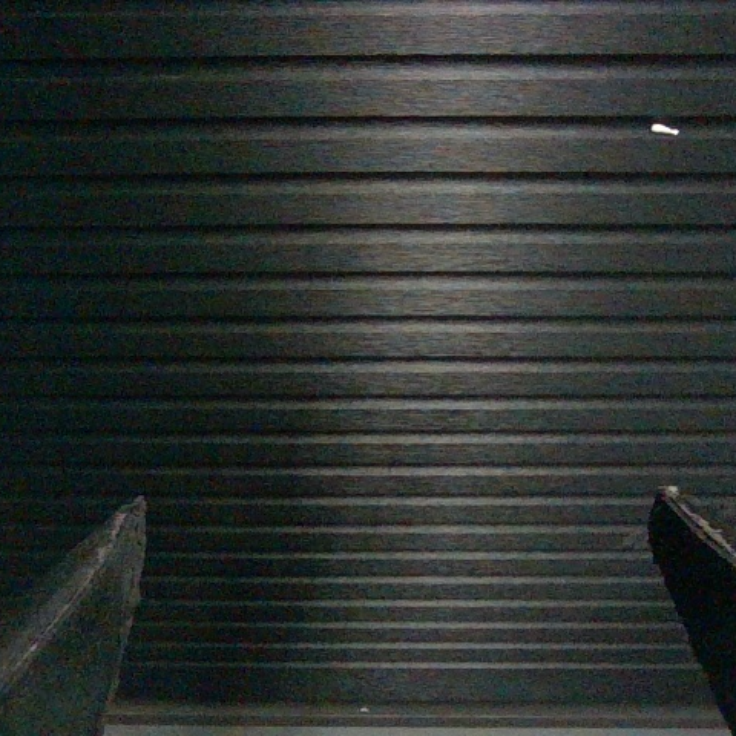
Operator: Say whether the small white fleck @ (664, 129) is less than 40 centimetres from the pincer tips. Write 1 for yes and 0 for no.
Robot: 1
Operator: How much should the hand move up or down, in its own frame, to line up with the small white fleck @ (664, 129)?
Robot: up by 3.2 centimetres
